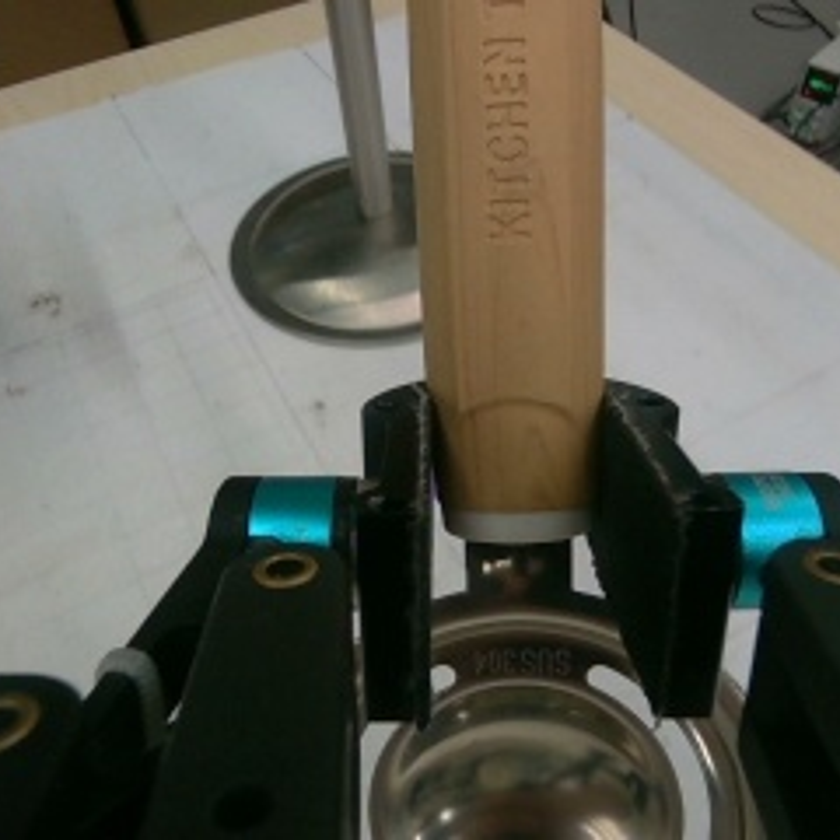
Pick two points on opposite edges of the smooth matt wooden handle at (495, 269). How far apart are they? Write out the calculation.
Actual span: about 2.3 cm
Edges: (425, 269), (603, 269)
Apparent span = 603 - 425 = 178 px
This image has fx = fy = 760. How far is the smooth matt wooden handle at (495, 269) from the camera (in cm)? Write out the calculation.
Depth = focal length * actual span / apparent span = 760 * 2.3 / 178 = 9.8 cm
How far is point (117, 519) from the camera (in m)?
0.289
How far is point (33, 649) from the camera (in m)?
0.258
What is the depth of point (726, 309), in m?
0.342
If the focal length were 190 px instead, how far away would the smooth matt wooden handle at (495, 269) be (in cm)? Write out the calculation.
Depth = focal length * actual span / apparent span = 190 * 2.3 / 178 = 2.5 cm
